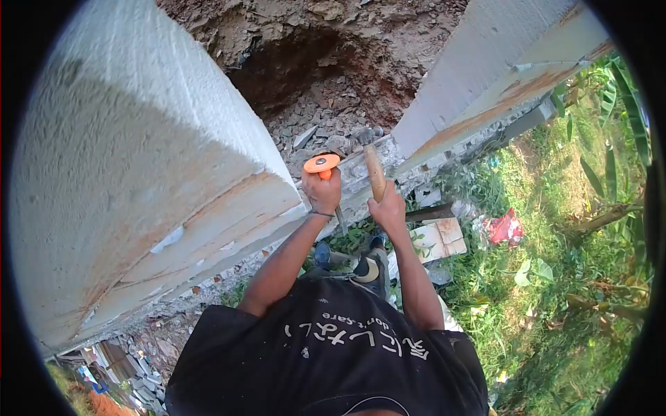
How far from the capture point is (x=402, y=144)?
452mm

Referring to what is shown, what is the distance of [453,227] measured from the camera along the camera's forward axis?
1.299 meters

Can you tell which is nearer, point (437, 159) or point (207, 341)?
point (207, 341)

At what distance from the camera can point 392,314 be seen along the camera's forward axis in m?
0.355

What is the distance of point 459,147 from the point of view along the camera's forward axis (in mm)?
608

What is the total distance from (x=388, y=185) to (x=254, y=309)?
37.8 cm

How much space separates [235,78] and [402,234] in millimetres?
708

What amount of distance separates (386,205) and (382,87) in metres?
0.453

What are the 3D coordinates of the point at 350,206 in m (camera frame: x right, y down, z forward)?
(0.041, -0.020, 0.607)

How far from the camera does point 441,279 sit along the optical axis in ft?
4.236

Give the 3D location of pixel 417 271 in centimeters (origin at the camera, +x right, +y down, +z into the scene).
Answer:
(16.9, 12.1, 41.2)

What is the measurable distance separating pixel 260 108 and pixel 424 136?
0.704 meters

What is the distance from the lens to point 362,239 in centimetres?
141.3

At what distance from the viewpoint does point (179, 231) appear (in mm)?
130

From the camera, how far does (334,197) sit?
455mm

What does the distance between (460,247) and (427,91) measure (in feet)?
4.134

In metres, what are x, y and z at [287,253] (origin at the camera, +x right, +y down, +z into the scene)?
(-0.094, 0.077, 0.400)

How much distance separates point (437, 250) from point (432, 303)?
40.38 inches

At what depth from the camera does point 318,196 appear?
0.449m
